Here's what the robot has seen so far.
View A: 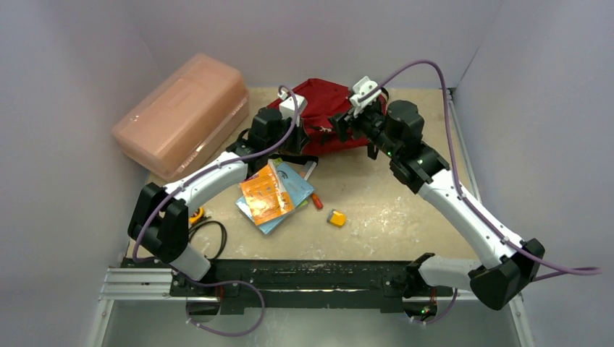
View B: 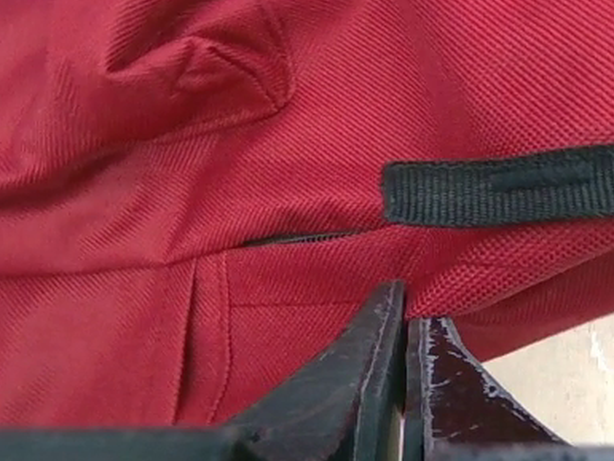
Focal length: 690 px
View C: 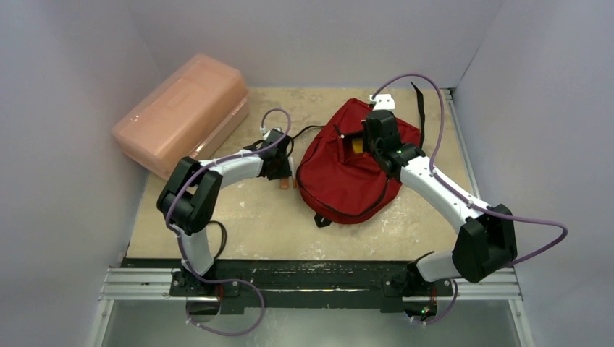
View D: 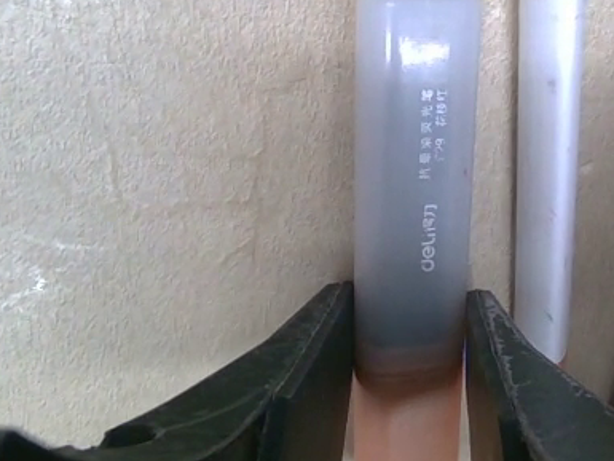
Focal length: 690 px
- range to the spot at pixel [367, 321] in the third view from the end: 11.9 cm
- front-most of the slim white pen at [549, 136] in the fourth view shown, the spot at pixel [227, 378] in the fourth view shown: The spot at pixel [227, 378] in the fourth view shown
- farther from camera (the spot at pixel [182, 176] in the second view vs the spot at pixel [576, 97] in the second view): The spot at pixel [182, 176] in the second view
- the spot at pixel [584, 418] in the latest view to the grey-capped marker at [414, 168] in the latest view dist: 6.2 cm
